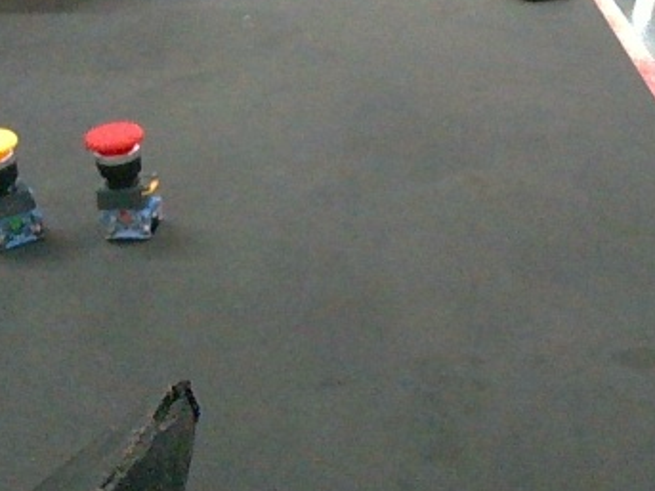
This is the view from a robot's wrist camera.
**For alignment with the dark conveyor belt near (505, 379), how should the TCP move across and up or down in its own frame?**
Right: 3.0 centimeters, then down: 21.1 centimeters.

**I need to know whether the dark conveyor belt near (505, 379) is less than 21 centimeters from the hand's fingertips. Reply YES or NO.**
NO.

